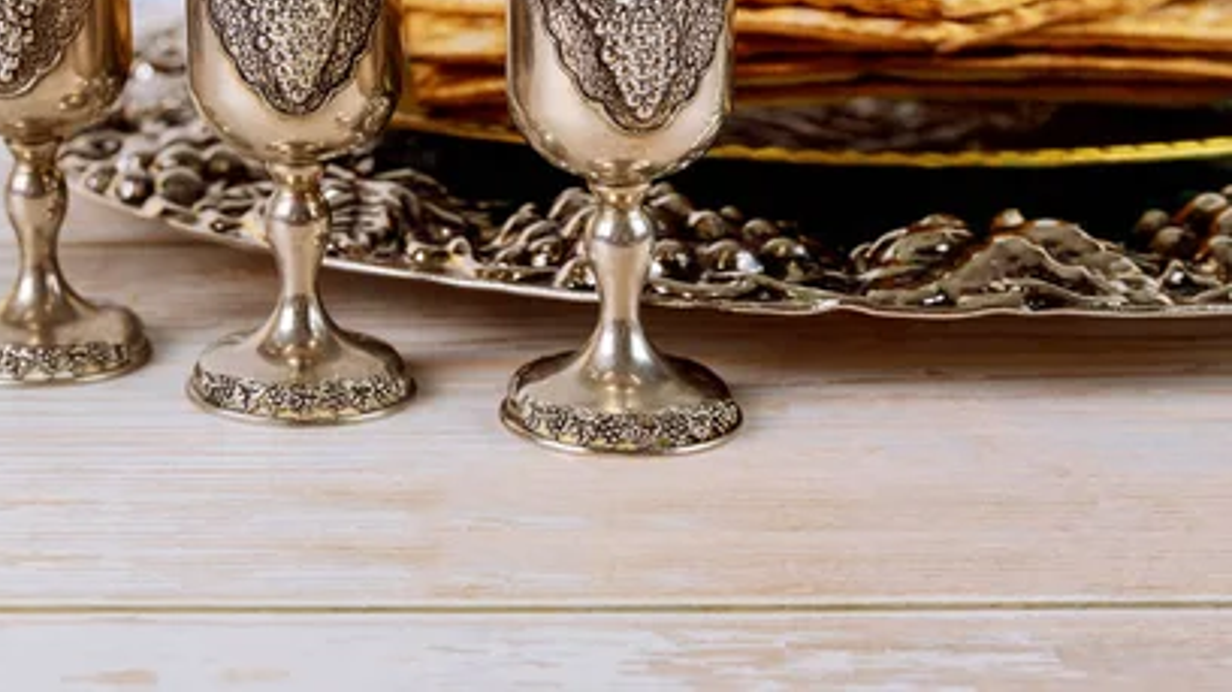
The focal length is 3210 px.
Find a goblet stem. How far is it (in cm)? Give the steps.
Location: (620, 361)
Opposite edges: (614, 185), (623, 451)
Apparent span = sqrt((623 - 614)^2 + (451 - 185)^2) = 266 px
Physical span: about 5.5 cm
Distance from the camera = focal length * physical span / apparent span = 3210 * 5.5 / 266 = 66.4 cm
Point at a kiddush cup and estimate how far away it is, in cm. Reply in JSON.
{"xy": [623, 77], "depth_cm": 64.1}
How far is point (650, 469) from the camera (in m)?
0.64
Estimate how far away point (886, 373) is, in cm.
69.0
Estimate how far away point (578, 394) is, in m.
0.66
